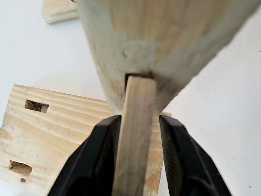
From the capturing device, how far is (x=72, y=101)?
153mm

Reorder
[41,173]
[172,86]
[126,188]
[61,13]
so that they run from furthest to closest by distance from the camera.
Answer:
[61,13] > [41,173] > [172,86] > [126,188]

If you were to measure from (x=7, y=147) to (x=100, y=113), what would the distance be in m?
0.11

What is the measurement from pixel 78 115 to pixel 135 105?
103mm

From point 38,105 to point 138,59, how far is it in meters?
0.15

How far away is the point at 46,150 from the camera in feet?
0.47

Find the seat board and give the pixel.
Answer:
(20, 139)

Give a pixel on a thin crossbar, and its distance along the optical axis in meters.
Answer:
(134, 105), 0.066 meters

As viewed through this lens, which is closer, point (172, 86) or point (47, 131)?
point (172, 86)

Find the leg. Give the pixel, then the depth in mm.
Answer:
(137, 131), 63 mm

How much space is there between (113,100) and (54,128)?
0.282 feet

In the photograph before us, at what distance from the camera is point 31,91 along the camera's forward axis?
0.17 metres

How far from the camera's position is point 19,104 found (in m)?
0.16

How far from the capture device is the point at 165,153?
7.9 cm

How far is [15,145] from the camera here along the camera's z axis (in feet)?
0.49

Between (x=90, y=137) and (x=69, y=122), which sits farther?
(x=69, y=122)

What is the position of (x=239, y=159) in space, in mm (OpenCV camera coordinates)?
(138, 78, 155)

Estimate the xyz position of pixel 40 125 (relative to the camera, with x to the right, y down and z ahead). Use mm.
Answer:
(-99, 31, 150)

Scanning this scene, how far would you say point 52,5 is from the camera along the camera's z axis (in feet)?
0.77

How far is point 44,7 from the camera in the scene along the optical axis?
238 mm
